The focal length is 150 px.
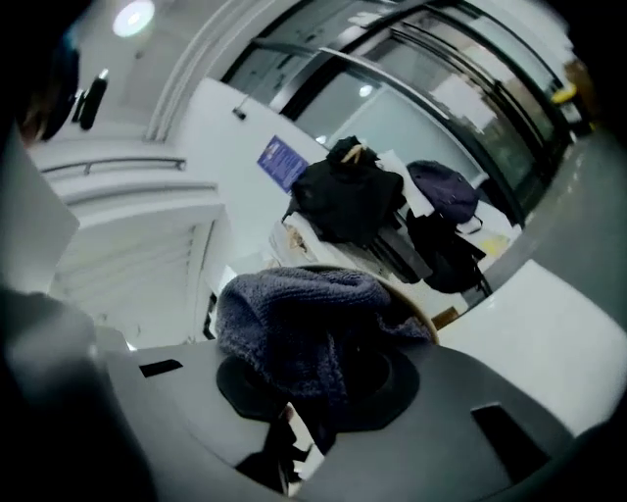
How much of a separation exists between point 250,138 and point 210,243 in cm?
136.9

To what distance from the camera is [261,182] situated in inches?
46.48

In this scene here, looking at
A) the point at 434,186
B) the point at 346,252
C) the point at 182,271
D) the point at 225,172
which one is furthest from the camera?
the point at 182,271

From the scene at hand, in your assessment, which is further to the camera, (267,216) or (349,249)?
(267,216)

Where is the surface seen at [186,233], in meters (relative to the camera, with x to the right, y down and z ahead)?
(-1.719, -0.211, 1.529)

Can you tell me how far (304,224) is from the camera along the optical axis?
0.78 metres

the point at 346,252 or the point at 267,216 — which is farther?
the point at 267,216

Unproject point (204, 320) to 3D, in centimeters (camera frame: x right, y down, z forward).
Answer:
(-292.1, 176.9, 298.2)

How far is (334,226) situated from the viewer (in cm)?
66.4

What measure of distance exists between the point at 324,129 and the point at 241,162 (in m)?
0.87

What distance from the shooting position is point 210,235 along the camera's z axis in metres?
1.65

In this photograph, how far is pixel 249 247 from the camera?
55.53 inches

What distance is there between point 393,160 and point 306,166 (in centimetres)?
64.1

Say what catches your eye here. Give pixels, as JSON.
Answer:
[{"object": "bunched grey-blue terry cloth", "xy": [293, 315]}]

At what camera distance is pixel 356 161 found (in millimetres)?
604

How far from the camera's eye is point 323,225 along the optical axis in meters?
0.71

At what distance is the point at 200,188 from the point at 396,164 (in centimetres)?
181.7

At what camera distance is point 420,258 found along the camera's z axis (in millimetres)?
599
